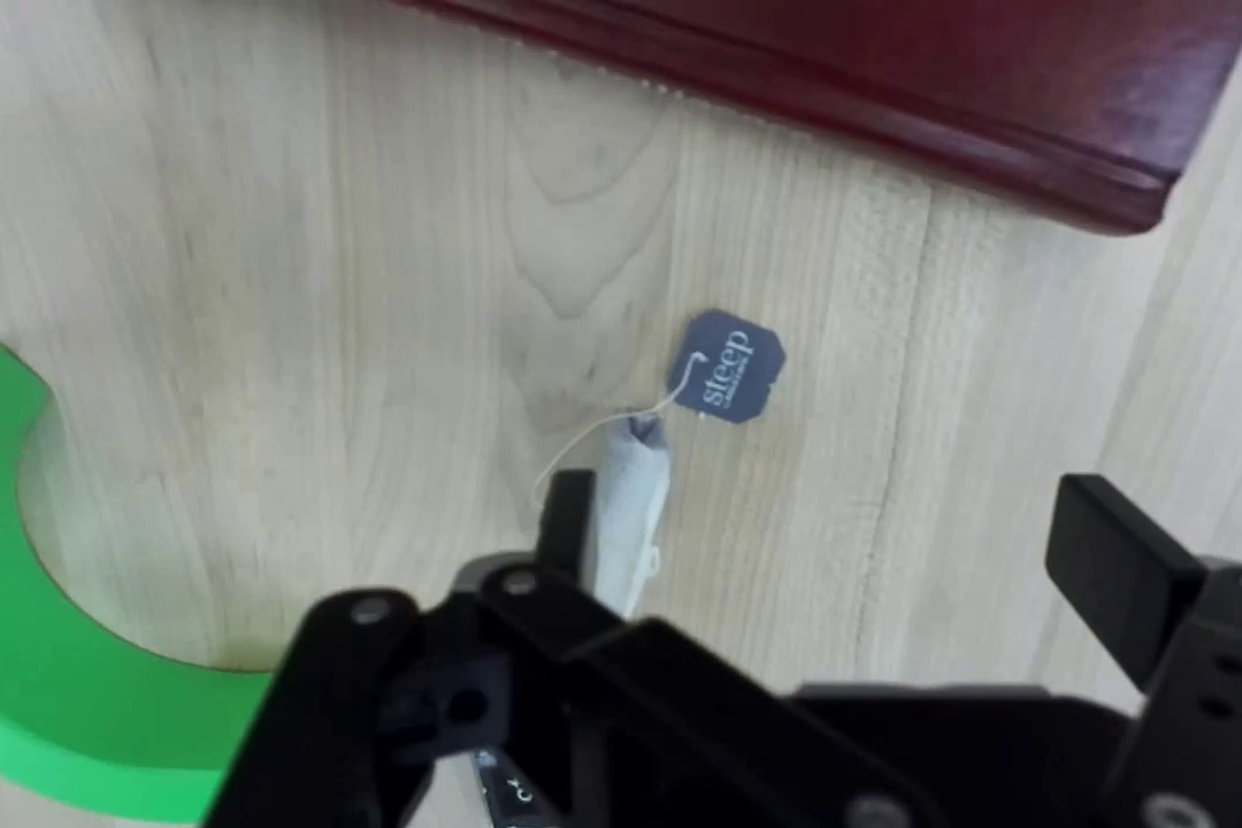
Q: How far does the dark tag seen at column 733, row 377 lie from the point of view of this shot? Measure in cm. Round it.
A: 23 cm
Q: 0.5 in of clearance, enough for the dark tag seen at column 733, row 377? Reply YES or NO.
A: NO
